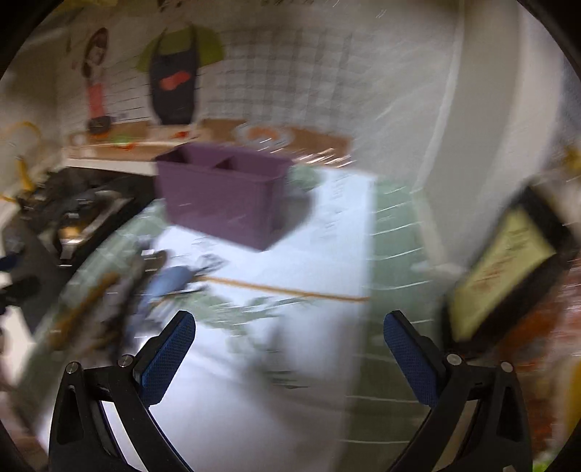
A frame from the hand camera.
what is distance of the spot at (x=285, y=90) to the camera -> Roughly 322 millimeters
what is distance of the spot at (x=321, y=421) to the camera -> Roughly 150 millimeters
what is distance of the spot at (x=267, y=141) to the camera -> Roughly 400 millimeters
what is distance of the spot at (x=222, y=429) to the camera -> Roughly 137 millimeters
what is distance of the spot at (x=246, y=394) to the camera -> Roughly 166 millimeters
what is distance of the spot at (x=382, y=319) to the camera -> Roughly 232 millimeters
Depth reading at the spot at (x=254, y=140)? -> Roughly 404 millimeters
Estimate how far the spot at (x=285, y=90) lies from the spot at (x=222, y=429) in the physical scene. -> Roughly 472 millimeters
